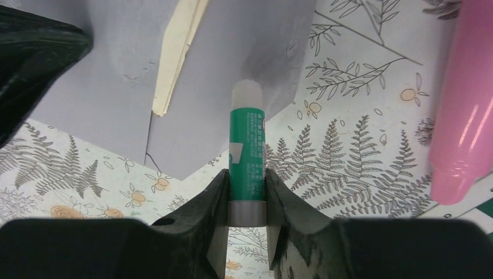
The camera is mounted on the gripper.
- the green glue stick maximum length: 7.7 cm
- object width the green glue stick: 1.8 cm
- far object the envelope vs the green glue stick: The envelope
